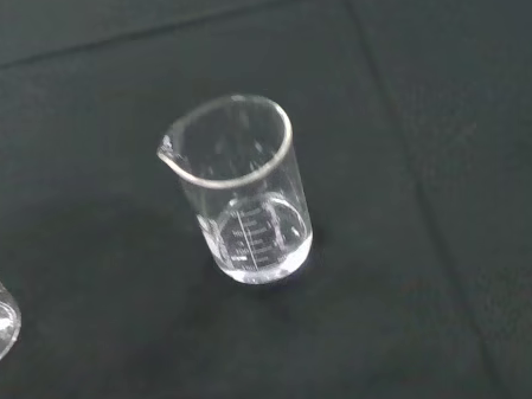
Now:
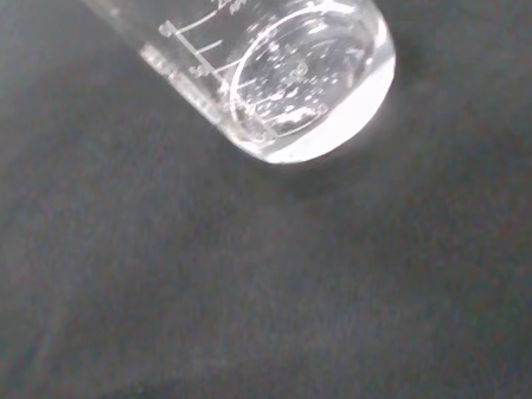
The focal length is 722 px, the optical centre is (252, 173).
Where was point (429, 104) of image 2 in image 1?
[328, 261]
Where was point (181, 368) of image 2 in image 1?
[194, 392]
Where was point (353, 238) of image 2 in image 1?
[292, 325]
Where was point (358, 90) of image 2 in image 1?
[297, 250]
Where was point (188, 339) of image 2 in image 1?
[197, 376]
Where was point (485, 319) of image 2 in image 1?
[360, 365]
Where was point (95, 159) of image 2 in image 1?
[110, 268]
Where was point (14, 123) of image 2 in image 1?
[32, 237]
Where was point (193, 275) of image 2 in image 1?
[195, 341]
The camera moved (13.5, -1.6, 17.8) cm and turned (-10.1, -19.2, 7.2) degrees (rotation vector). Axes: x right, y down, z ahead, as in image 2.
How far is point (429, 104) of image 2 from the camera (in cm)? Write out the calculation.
Match in image 1: (328, 261)
Lens distortion: small
Without the rotation = (328, 261) rotated by (10.1, 19.2, -7.2) degrees = (594, 107)
Disparity in x = 594 − 429 = 165 px
Pixels from centre = 594 − 252 = 342 px
Depth = (focal length × move right − pixels from centre × move ahead) ÷ disparity = (722 × 13.5 − 342 × 17.8) ÷ 165 = (9747 − 6087.6) ÷ 165 = 3659.4 ÷ 165 = 22.2 cm
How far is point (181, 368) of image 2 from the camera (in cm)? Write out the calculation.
Match in image 1: (194, 392)
Lens distortion: small
Without the rotation = (194, 392) rotated by (10.1, 19.2, -7.2) degrees = (458, 253)
Disparity in x = 458 − 181 = 277 px
Pixels from centre = 458 − 252 = 206 px
Depth = (focal length × move right − pixels from centre × move ahead) ÷ disparity = (722 × 13.5 − 206 × 17.8) ÷ 277 = (9747 − 3666.8) ÷ 277 = 6080.2 ÷ 277 = 22.0 cm
